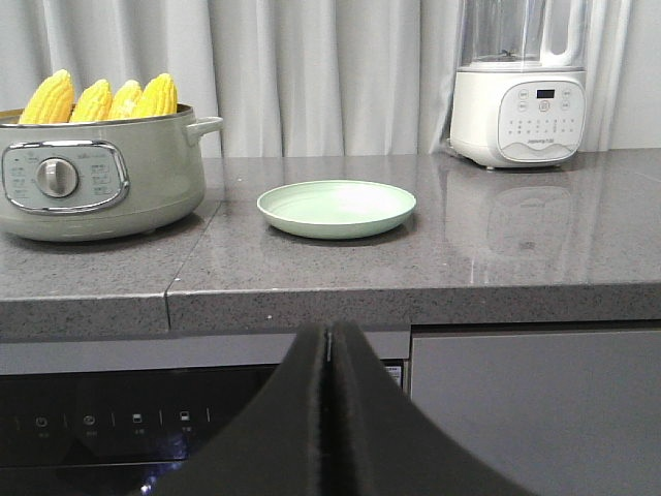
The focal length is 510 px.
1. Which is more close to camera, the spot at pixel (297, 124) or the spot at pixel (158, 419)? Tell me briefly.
It's the spot at pixel (158, 419).
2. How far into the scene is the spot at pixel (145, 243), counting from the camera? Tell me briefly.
The spot at pixel (145, 243) sits about 0.58 metres away.
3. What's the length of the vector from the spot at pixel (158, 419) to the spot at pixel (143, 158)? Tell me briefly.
Straight line: 0.27 metres.
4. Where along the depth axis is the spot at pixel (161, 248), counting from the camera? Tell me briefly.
It's about 0.57 metres away.
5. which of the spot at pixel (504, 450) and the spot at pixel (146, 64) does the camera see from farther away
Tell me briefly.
Probably the spot at pixel (146, 64).
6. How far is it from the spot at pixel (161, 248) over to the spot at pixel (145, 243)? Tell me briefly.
Just about 0.03 metres.
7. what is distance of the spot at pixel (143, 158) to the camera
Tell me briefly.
0.55 metres or so.
